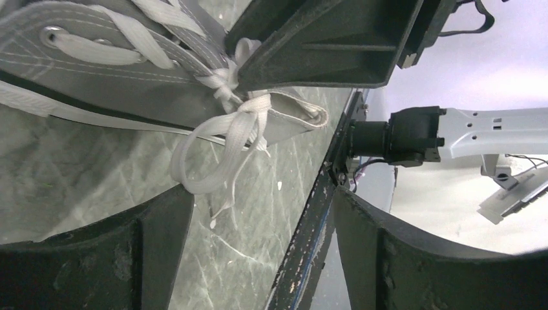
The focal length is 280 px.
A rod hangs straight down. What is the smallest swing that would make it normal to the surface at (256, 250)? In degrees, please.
0

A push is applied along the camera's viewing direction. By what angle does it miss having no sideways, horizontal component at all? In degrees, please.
57

